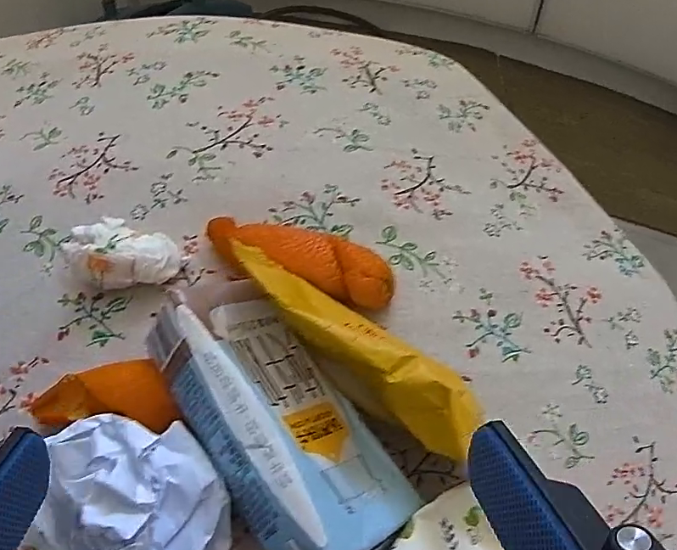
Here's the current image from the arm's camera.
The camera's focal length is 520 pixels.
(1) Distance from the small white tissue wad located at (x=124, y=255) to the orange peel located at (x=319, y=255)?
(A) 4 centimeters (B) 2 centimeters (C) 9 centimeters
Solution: (C)
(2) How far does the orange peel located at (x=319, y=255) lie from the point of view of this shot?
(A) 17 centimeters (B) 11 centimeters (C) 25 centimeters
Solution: (C)
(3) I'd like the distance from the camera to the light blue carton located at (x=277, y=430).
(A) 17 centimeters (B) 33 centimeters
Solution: (A)
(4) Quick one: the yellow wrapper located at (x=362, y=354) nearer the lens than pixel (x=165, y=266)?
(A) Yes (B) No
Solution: (A)
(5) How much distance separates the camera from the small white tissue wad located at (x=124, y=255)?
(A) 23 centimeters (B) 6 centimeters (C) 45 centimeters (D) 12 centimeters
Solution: (A)
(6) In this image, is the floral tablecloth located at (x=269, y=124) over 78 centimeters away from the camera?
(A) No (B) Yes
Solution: (A)
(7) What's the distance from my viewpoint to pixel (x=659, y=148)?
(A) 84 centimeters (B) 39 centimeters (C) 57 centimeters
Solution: (A)
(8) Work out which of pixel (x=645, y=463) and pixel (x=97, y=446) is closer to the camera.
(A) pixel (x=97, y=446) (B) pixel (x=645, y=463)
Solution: (A)
